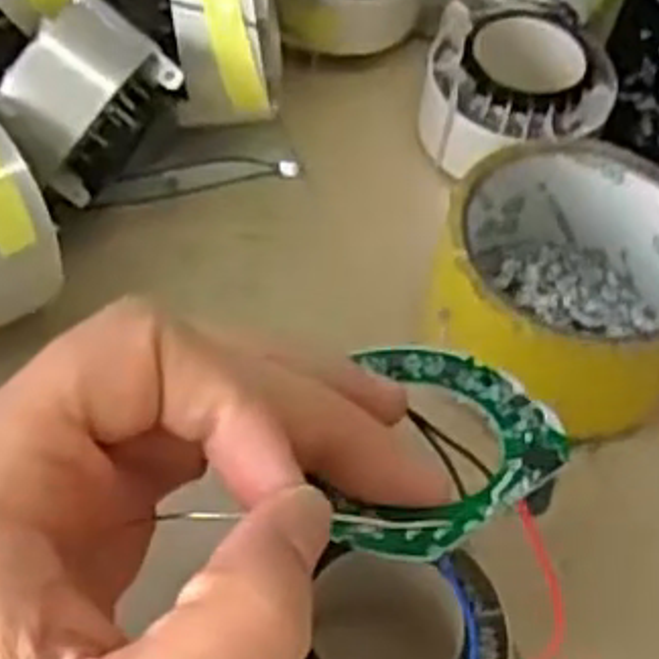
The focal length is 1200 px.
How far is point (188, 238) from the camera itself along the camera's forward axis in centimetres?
40.9

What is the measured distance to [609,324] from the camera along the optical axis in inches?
15.58

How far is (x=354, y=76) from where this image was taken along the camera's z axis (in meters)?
0.471

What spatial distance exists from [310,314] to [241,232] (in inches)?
1.66

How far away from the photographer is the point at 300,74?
0.467 meters

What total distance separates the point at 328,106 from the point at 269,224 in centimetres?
6.3

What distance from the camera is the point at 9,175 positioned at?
33.7cm

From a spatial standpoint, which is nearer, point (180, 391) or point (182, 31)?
point (180, 391)

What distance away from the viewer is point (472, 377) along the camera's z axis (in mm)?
281

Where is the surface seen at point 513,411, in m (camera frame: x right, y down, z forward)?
(0.042, 0.019, 0.272)

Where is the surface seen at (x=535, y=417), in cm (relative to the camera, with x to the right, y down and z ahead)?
(4.7, 2.0, 27.1)

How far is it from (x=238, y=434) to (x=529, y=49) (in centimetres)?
25.0

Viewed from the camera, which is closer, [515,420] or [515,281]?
[515,420]

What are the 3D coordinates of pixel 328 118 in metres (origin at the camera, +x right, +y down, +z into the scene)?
(0.000, -0.078, 0.453)

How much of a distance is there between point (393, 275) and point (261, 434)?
0.191m

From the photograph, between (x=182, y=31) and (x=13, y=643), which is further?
(x=182, y=31)

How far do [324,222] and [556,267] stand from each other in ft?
0.267

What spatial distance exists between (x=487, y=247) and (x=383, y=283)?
0.038 meters

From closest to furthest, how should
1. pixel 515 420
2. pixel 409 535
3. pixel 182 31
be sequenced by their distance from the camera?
pixel 409 535
pixel 515 420
pixel 182 31

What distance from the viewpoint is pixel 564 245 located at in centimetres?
42.0

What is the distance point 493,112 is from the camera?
0.420 meters

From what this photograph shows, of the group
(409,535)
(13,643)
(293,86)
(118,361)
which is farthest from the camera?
(293,86)

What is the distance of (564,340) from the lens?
339mm
